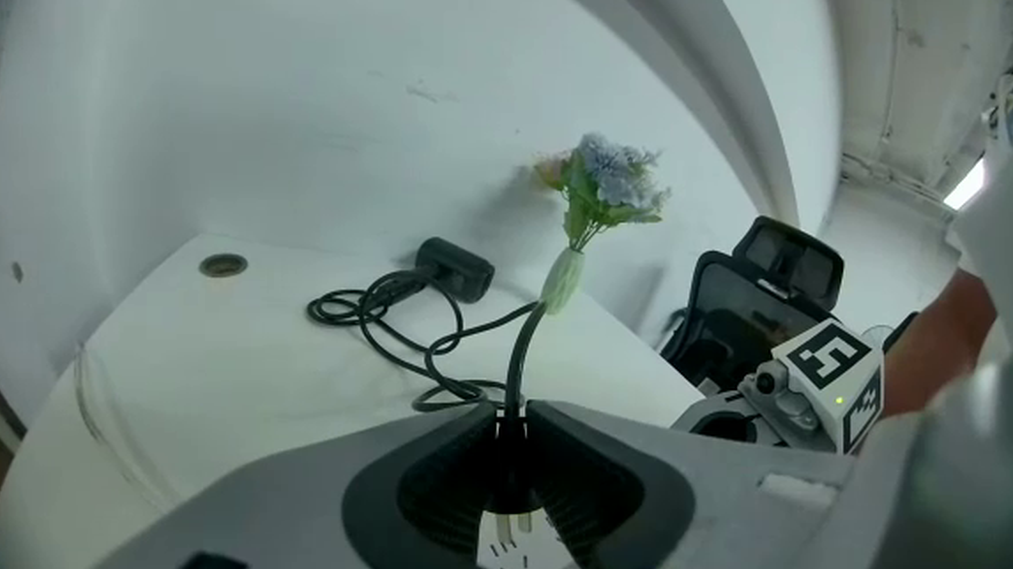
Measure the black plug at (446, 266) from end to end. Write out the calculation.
Actual size ~ 12.6 cm
Endpoints: (417, 252), (487, 287)
Size in pixels = sqrt((487 - 417)**2 + (287 - 252)**2) = 78 px
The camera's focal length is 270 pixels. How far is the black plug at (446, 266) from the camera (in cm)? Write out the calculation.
Distance = focal length * actual size / size in pixels = 270 * 12.6 / 78 = 43.6 cm
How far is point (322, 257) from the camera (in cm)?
38.2
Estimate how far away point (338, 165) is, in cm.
36.1
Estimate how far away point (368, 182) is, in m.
0.39
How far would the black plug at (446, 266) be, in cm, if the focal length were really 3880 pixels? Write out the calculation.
Distance = focal length * actual size / size in pixels = 3880 * 12.6 / 78 = 626.8 cm
